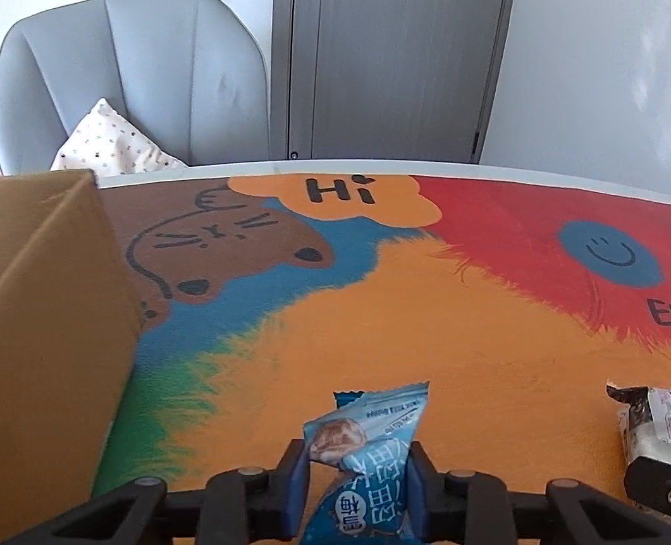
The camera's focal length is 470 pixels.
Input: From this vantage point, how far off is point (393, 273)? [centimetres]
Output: 28.0cm
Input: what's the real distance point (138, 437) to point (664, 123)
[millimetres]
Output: 1131mm
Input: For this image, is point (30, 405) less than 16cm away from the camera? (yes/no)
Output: yes
